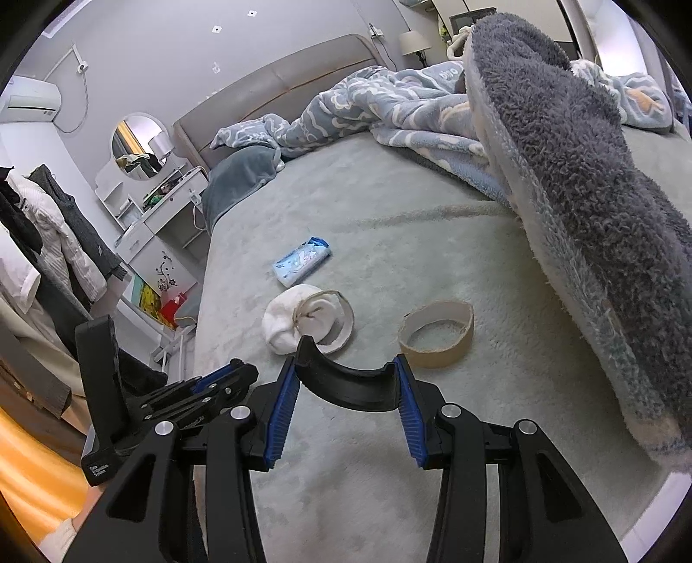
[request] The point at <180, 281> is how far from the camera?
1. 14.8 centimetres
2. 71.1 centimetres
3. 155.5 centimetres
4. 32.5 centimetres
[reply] 3
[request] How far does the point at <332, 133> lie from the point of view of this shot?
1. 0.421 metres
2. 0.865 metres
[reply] 2
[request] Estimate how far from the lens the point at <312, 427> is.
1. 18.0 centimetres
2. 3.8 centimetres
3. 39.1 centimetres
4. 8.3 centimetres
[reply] 1
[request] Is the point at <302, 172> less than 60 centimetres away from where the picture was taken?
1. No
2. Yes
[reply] 1
